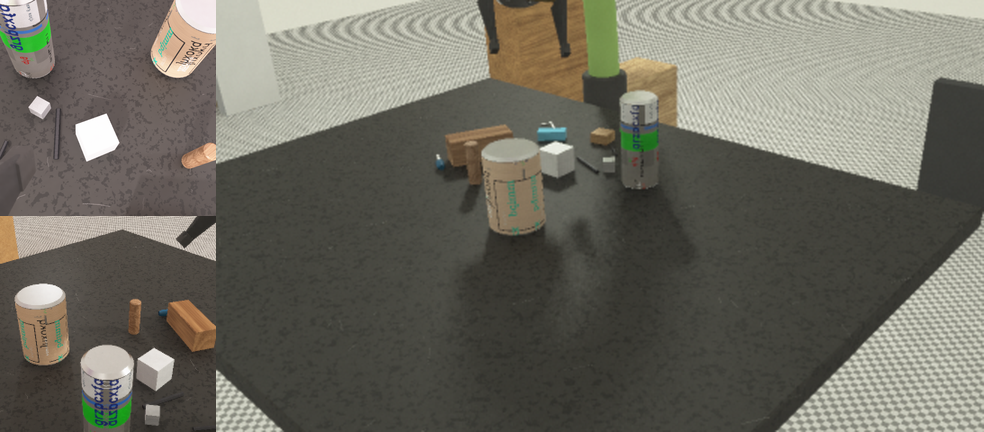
The depth gap between the block at pixel <96, 136> and the farther surface at <136, 66> is 8.6 centimeters.
From the lens, the can at pixel <190, 34> is about 27.1 centimeters away.
From the viewpoint of this photo, the surface at <187, 67> is 32.8 centimeters away.
